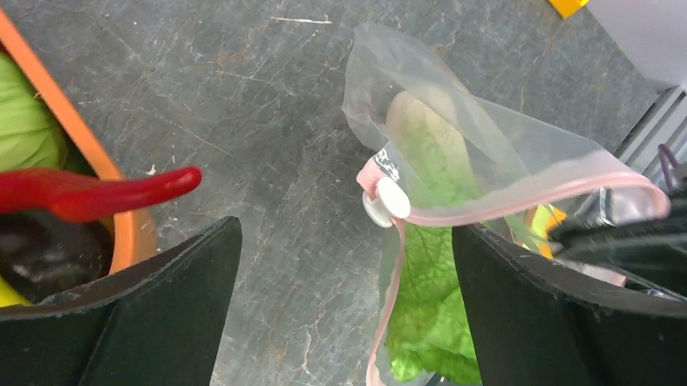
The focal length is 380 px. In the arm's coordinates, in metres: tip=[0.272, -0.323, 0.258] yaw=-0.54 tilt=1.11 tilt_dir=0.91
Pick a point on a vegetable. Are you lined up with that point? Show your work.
Vegetable: at (19, 135)
Going straight down, the gripper lands at: (289, 246)
Offset right in the image ≈ -0.152 m
Offset up in the image ≈ 0.048 m
Image right, in the arm's axes = (cos(yaw), sin(yaw)) = (cos(-0.54), sin(-0.54)) = (0.858, -0.514)
Image up, in the arm's axes = (-sin(yaw), cos(yaw)) = (0.514, 0.858)
Move = offset right * image right + offset up * image up = -0.152 * (0.858, -0.514) + 0.048 * (0.514, 0.858) = (-0.106, 0.119) m
Target = tip + move = (0.272, -0.323) + (-0.106, 0.119) = (0.166, -0.204) m
Length of the move = sqrt((-0.106)^2 + 0.119^2) = 0.159 m
Lined up (within 0.02 m)? 0.159 >= 0.02, so no
